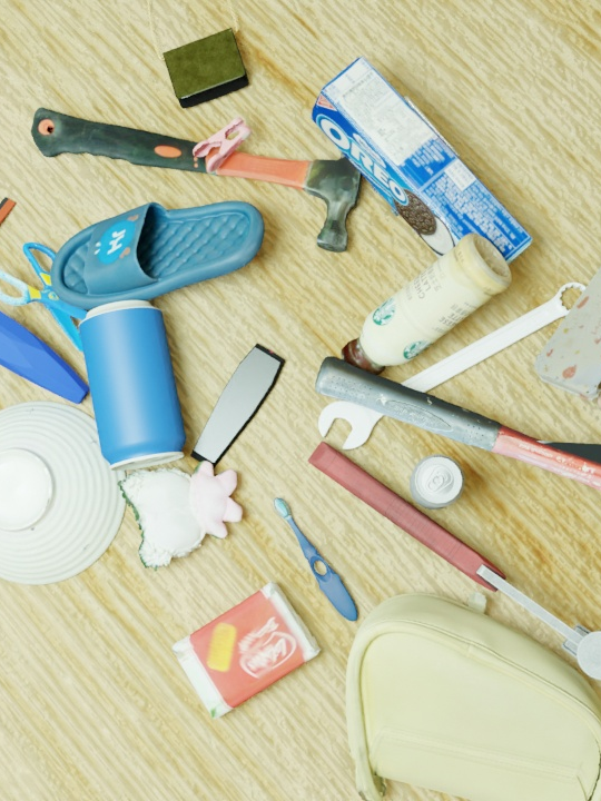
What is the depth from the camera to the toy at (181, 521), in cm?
94.2
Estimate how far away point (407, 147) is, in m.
0.889
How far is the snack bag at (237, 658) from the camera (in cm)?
92.0
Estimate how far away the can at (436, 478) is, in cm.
87.6
